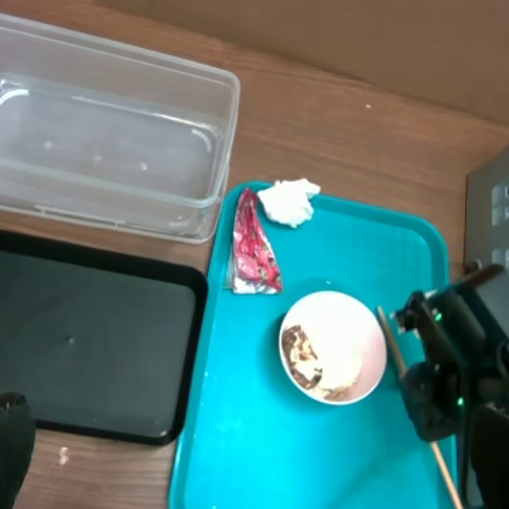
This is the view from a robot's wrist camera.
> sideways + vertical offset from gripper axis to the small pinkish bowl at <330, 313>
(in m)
0.086 meters to the right; 0.216 meters down
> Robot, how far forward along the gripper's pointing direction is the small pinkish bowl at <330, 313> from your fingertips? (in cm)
roughly 37.0 centimeters
